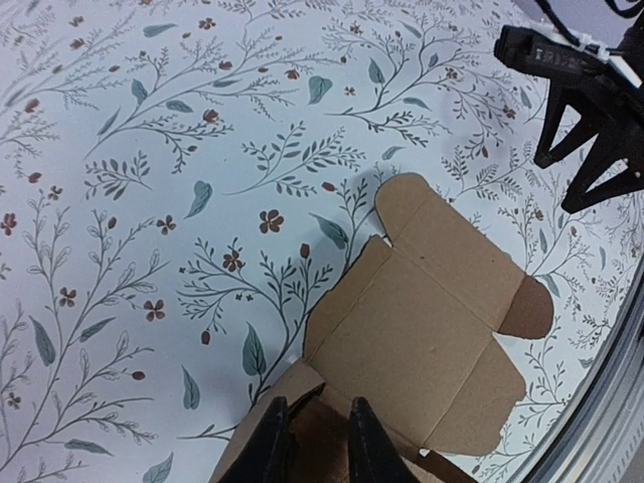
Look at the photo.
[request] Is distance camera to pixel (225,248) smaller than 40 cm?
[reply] Yes.
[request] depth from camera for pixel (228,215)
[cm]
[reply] About 22 cm.
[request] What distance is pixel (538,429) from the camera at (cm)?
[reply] About 22 cm.
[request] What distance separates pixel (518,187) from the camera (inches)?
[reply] About 11 in.
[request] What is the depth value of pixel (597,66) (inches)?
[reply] About 6 in.
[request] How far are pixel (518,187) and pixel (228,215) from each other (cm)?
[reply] About 26 cm.
